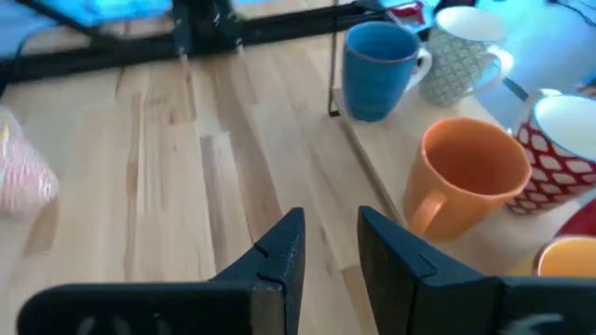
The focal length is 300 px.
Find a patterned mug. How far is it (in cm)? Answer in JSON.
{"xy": [555, 133], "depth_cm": 25.3}
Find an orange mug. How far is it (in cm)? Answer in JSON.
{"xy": [470, 172], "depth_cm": 30.2}
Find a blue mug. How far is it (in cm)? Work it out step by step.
Position in the image: (384, 51)
Edges: (344, 97), (407, 31)
Apparent span = sqrt((407 - 344)**2 + (97 - 31)**2) = 91 px
Real span ~ 10.6 cm
Depth = focal length * real span / apparent span = 300 * 10.6 / 91 = 34.9 cm
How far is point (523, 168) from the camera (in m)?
0.244
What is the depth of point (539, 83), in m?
1.852
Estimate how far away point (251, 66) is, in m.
0.564
